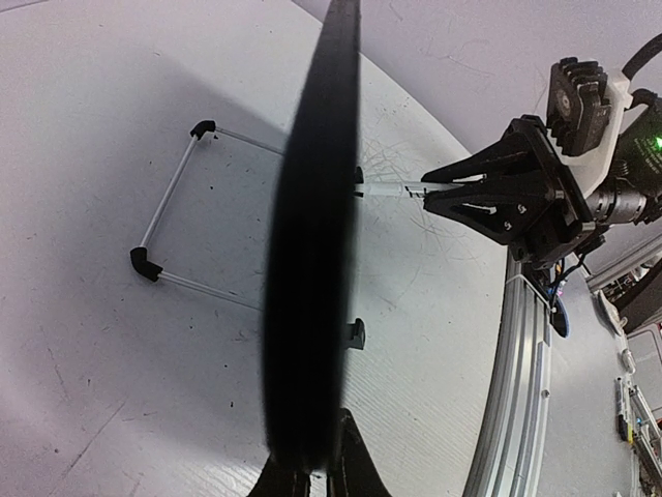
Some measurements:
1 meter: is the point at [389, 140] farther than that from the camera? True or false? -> False.
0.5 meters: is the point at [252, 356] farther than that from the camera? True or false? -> False.
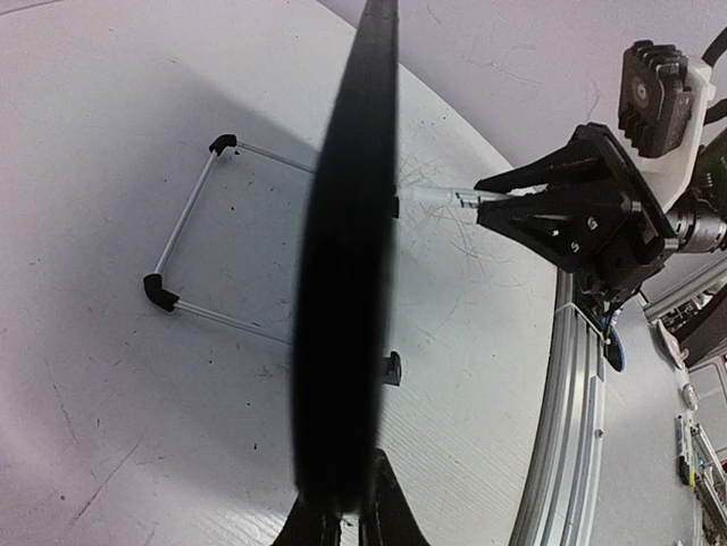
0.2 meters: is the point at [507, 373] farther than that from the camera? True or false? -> True.
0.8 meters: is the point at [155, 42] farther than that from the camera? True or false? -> False.
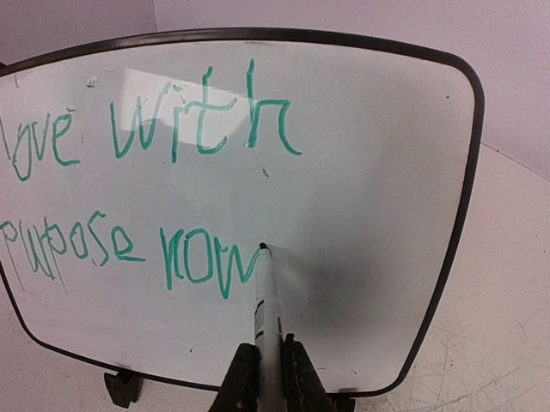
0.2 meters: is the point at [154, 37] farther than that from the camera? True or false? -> False.
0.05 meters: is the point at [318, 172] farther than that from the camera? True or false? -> True.
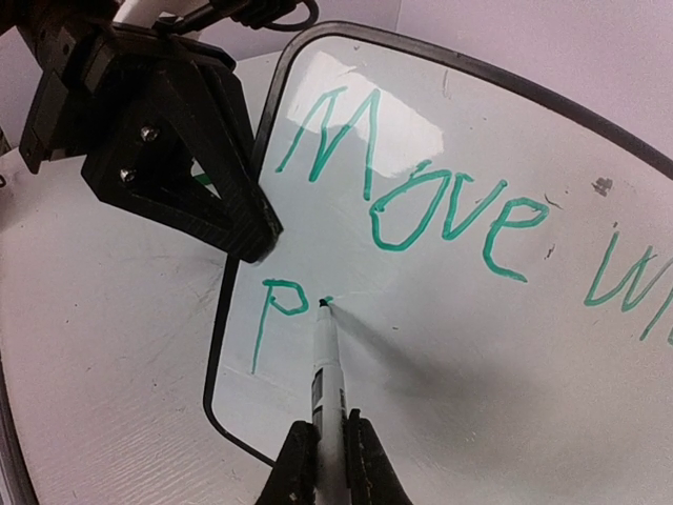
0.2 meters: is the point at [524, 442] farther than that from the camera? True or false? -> False.
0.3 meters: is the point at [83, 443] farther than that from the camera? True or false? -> False.
